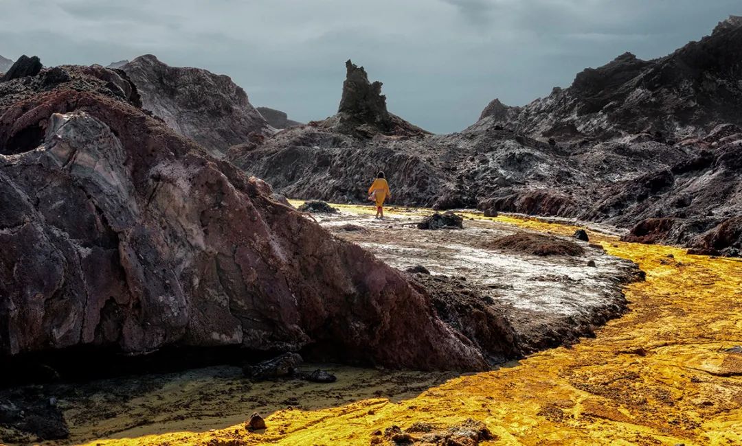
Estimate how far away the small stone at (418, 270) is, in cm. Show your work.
Edges: (405, 270), (430, 272)
Physical span ≈ 31.9 cm
Span in the image = √((430 − 405)² + (272 − 270)²) = 25 px
Focal length ≈ 610 px
Depth = focal length × physical span / span in the image = 610 × 31.9 / 25 = 778.4 cm
